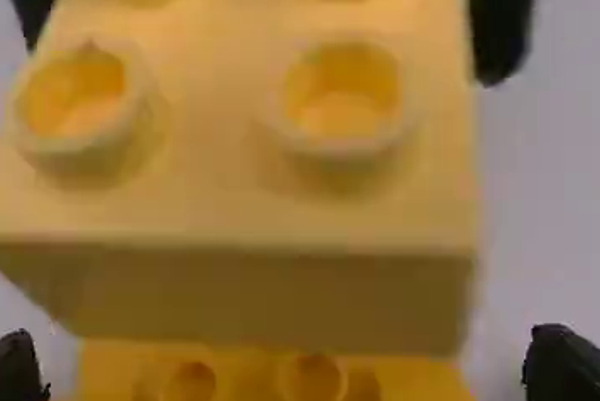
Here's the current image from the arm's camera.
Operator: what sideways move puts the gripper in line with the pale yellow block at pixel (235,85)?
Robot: left: 0.4 cm
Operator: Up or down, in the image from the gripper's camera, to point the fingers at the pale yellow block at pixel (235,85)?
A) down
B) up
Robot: B
